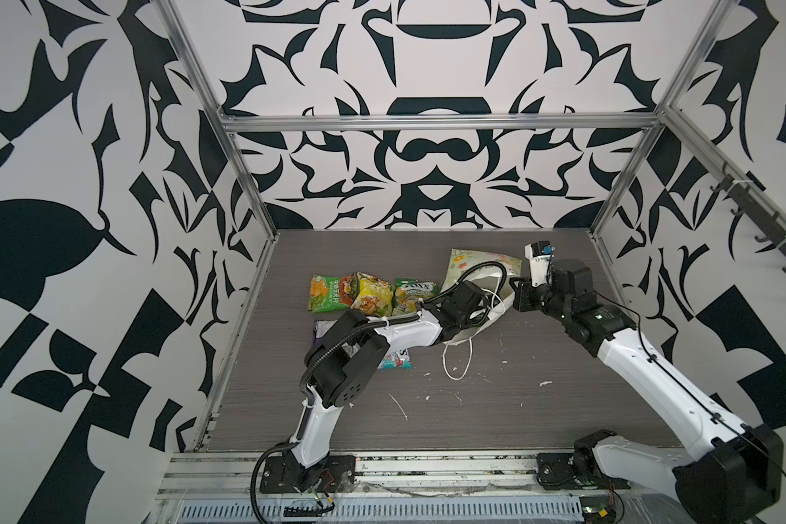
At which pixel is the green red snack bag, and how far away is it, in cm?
(327, 293), 102.1 cm
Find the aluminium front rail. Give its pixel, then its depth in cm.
(650, 474), 52.3 cm
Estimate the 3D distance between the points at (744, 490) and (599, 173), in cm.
92.5
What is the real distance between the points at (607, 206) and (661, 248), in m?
0.27
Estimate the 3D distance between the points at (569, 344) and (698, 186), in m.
0.58
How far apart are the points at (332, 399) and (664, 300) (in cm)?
91.5
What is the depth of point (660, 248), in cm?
95.6
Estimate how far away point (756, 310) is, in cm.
68.9
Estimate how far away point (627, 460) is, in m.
0.57
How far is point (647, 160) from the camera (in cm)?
102.1
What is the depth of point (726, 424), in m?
0.42
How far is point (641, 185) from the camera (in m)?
1.05
